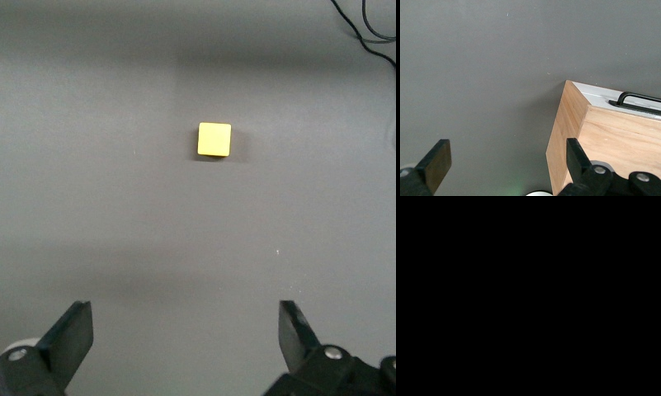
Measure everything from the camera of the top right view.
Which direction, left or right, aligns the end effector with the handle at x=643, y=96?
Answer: Right.
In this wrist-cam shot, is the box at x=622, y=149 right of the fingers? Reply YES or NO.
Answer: YES.
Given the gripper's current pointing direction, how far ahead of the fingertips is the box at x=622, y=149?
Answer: 0.233 meters.
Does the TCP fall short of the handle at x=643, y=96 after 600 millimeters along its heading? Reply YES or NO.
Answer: NO.
